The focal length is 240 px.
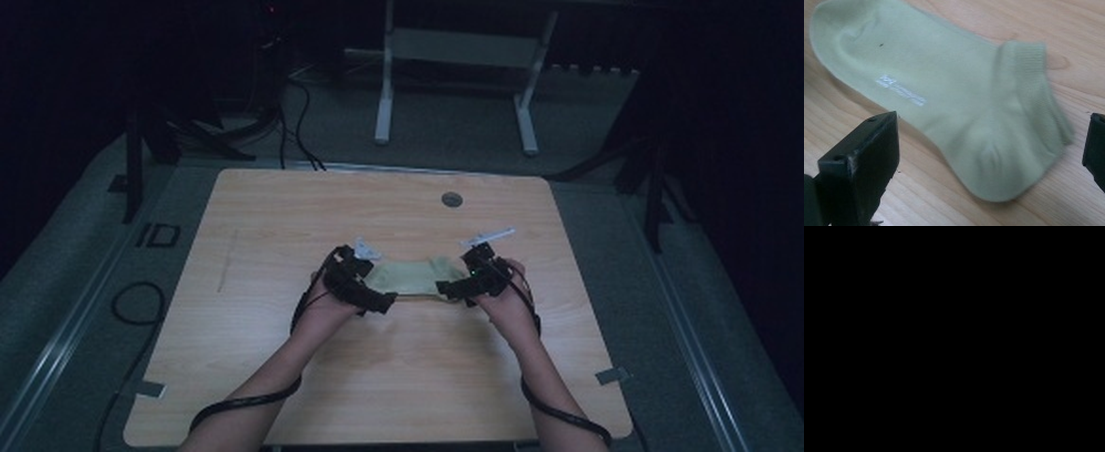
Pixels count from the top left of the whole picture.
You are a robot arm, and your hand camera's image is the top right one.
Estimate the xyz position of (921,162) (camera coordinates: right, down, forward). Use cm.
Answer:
(-2.1, 3.1, 15.4)

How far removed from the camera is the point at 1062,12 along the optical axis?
0.579ft

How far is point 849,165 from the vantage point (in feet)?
0.21

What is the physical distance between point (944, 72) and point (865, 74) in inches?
2.24

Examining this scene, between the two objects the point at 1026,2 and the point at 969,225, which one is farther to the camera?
the point at 1026,2

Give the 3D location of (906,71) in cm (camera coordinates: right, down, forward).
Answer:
(-3.4, -3.0, 17.4)

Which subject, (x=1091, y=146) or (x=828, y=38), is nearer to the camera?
(x=1091, y=146)

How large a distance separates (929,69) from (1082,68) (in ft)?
0.35

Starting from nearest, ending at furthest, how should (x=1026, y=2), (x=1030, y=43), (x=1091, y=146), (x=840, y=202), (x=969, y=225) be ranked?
(x=840, y=202) < (x=1091, y=146) < (x=969, y=225) < (x=1030, y=43) < (x=1026, y=2)

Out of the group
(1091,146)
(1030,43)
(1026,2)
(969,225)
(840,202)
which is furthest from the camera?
(1026,2)

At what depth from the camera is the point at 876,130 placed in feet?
0.26

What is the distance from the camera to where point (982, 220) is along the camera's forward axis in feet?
0.45

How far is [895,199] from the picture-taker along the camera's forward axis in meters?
0.15

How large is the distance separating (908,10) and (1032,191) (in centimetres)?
15.7

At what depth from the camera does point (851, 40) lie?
0.628ft

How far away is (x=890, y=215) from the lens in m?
0.14

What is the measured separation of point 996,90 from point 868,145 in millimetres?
108

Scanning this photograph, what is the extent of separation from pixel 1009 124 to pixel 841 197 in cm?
11.0

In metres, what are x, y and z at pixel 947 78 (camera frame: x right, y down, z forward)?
(-0.005, -0.025, 0.171)

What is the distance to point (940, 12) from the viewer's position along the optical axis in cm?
19.4

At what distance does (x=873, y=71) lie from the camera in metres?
0.18

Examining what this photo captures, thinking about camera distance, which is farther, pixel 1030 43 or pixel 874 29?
pixel 874 29

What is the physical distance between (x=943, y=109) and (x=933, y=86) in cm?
1.8
